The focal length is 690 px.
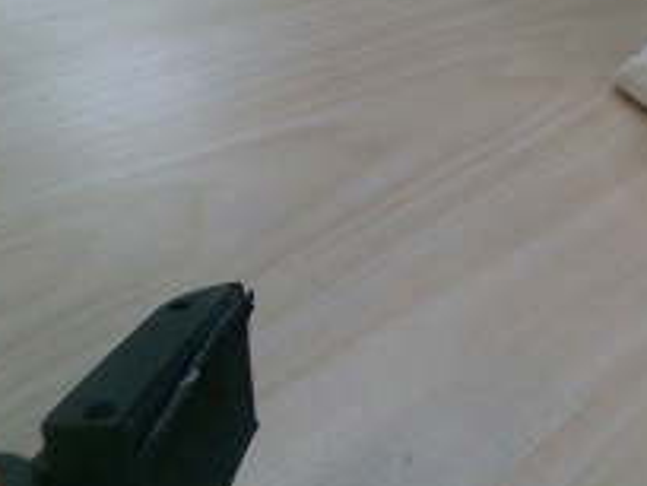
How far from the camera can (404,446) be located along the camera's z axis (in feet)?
0.483

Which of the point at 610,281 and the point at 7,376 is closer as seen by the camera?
the point at 7,376

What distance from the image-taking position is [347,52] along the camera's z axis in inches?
9.54

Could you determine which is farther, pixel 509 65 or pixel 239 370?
pixel 509 65

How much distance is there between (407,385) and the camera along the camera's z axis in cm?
15.7

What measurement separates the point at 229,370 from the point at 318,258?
0.307 ft

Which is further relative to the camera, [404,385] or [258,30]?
[258,30]

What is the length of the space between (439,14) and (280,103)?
0.278 feet

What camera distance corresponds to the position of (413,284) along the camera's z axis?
6.96 inches

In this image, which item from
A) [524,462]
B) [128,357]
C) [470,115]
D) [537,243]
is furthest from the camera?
[470,115]

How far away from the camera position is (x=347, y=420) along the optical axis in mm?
150

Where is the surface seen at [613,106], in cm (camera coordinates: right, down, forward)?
(10.3, -4.9, 23.5)

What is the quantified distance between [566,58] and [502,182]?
7.9cm

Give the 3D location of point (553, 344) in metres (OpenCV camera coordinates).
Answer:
(0.058, 0.026, 0.167)

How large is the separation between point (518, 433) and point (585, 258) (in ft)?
0.199

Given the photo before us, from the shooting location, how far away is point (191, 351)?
8.1 centimetres

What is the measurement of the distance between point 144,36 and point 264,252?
10.0 centimetres

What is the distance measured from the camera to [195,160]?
0.201m

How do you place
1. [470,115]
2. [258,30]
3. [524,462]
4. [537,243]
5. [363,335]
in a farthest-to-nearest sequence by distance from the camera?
[258,30] → [470,115] → [537,243] → [363,335] → [524,462]

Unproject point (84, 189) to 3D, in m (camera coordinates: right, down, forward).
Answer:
(-0.061, -0.014, 0.191)

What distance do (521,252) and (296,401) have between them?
7.6 centimetres

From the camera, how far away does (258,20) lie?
0.250 meters

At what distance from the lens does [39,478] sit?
6.8 centimetres
